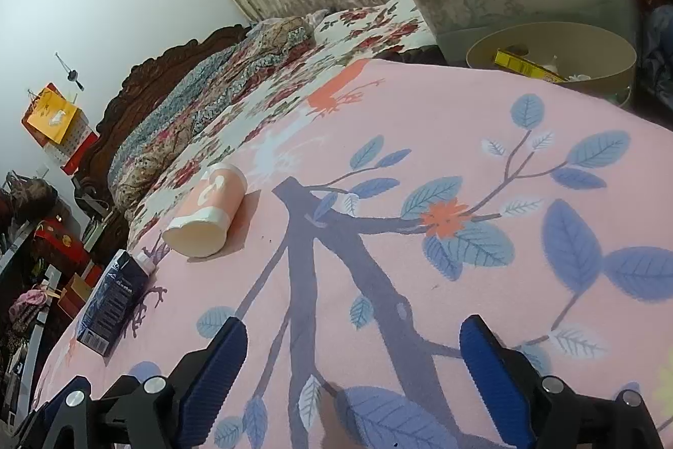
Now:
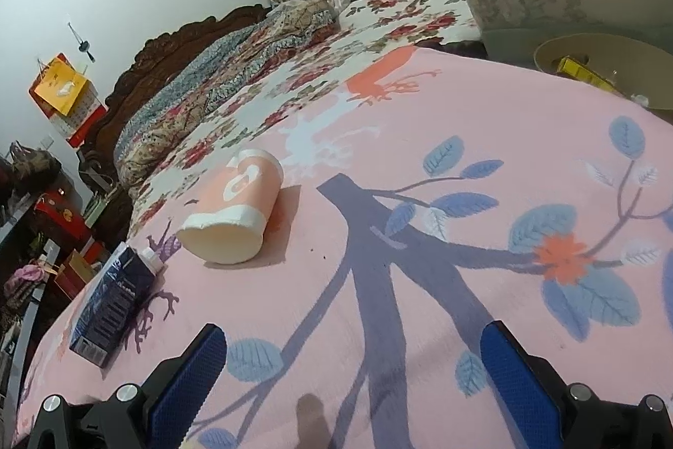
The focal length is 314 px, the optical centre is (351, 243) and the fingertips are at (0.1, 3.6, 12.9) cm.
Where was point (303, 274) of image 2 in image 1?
[254, 255]
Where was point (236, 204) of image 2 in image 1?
[206, 207]
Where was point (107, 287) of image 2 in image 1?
[108, 285]
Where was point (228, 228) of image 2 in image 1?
[199, 225]
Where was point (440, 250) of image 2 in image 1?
[350, 224]
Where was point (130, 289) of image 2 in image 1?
[128, 287]
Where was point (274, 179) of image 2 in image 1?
[238, 186]
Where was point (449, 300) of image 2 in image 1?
[351, 260]
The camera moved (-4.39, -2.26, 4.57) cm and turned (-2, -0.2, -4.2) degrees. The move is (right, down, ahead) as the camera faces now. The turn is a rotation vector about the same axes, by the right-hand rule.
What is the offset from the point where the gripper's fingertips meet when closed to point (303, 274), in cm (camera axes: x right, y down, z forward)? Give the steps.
Same point in image 1: (254, 255)
Lens distortion: small
Corrected for the turn = (254, 255) rotated by (2, 0.2, 4.2) degrees = (255, 237)
Shift in x = 255 - 303 = -48 px
Pixels from centre = 255 - 351 = -96 px
Depth = (focal length * move right - pixels from centre * move ahead) / shift = (314 * (-4.39) - (-96) * 4.57) / (-48) = (-1378.46 - (-438.72)) / (-48) = -939.74 / (-48) = 19.6 cm
Right of the camera = (x - centre x) * depth / focal length = (303 - 351) * 19.6 / 314 = -3.0 cm
Down from the camera = (y - centre y) * depth / focal length = (274 - 243) * 19.6 / 314 = 1.9 cm
From the fingertips = (right, down, depth) - fingertips = (-3.0, 1.9, 19.6) - (0.1, 3.6, 12.9) = (-3.1, -1.7, 6.7) cm
Would closing now pinch that exact spot? no
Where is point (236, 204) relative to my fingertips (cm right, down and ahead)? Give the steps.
Same point in image 1: (206, 207)
Lens distortion: too large to triangulate
Depth by eye ~ 20.3 cm
Right of the camera ~ -7.8 cm
Down from the camera ~ -2.7 cm
From the fingertips = (right, down, depth) - fingertips = (-7.8, -2.7, 20.3) - (0.1, 3.6, 12.9) = (-7.9, -6.3, 7.4) cm
Would closing now pinch that exact spot? no
